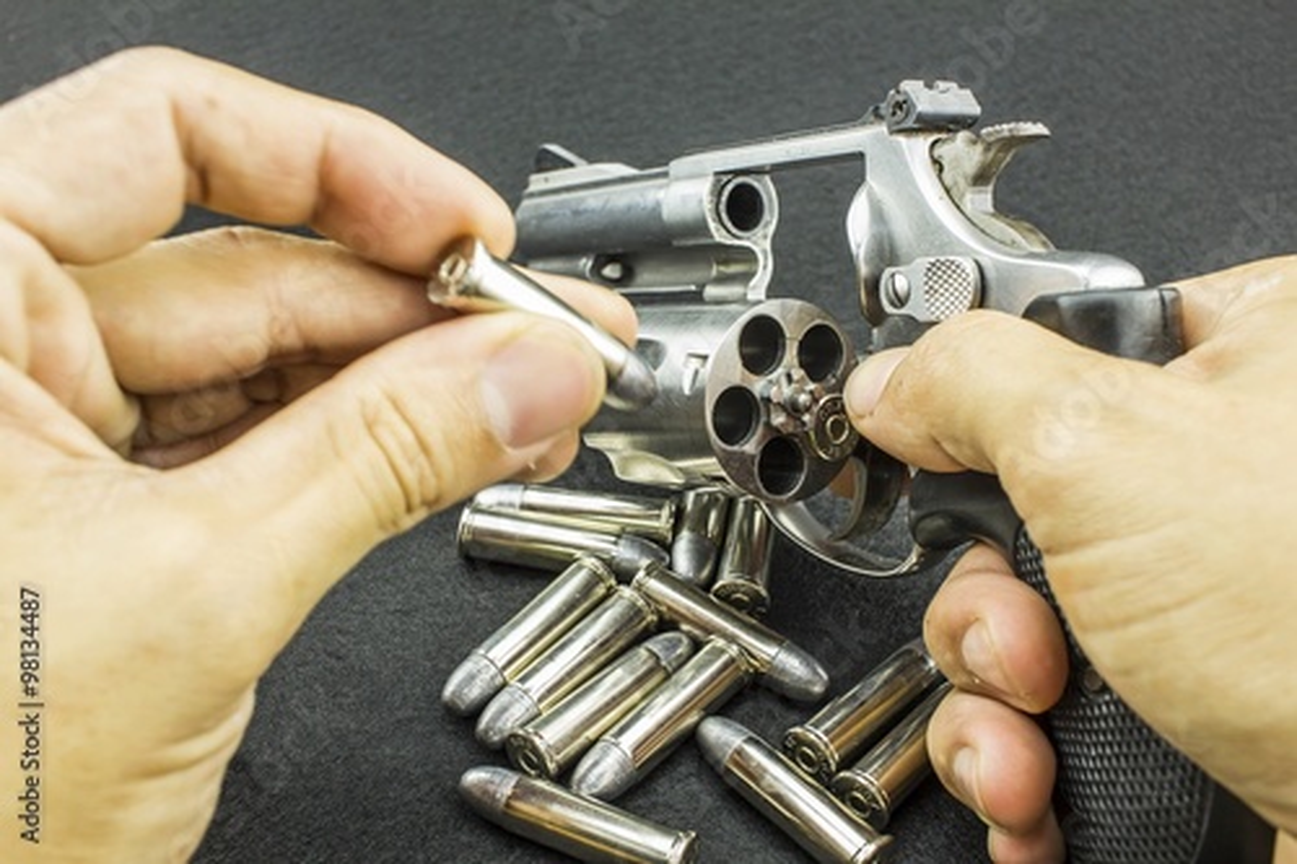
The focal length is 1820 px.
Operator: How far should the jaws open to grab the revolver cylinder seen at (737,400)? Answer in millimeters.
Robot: 36 mm
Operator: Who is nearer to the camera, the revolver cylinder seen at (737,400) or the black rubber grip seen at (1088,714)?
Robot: the black rubber grip
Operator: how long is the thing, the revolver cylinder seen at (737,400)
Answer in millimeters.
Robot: 50 mm
